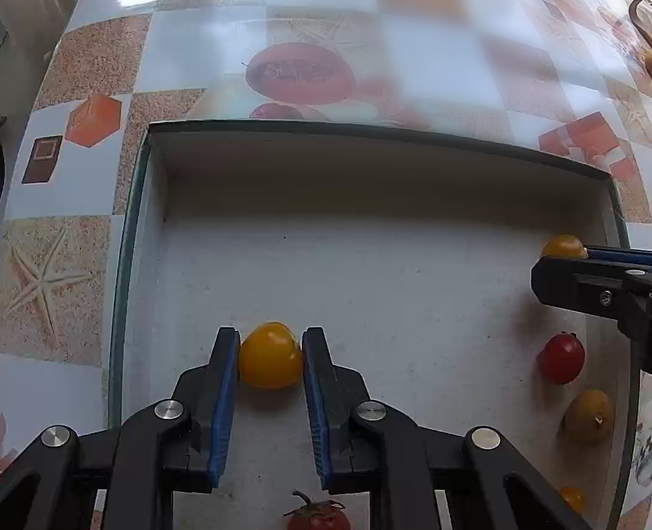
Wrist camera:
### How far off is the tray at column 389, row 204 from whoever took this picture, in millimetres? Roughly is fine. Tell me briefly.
152 mm, roughly.

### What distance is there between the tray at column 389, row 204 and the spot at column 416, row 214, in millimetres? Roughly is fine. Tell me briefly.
Just about 12 mm.

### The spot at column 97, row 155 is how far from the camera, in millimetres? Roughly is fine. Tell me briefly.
About 139 mm.

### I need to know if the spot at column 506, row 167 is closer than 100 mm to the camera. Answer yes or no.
No.

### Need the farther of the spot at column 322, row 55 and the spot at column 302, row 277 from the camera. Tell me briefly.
the spot at column 322, row 55

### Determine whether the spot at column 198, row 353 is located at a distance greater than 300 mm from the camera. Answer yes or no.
No.

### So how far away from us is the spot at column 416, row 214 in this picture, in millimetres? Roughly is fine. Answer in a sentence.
It's roughly 153 mm from the lens.

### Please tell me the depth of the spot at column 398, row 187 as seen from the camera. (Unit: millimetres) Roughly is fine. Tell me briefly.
Maybe 152 mm.

